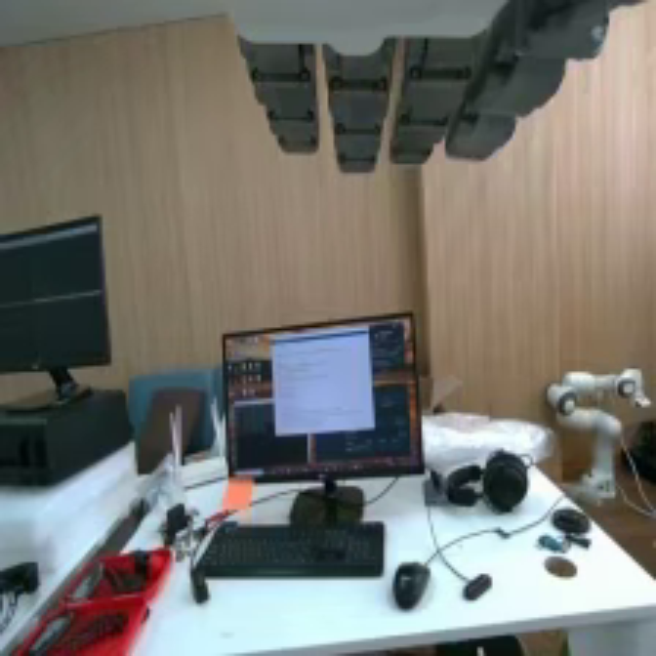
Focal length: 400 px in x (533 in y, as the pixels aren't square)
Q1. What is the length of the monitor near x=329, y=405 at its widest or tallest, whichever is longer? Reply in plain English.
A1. The length of the monitor near x=329, y=405 is about 20.7 inches.

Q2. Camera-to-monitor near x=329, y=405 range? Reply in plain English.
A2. The z-distance from the camera to the monitor near x=329, y=405 is 42.3 inches.

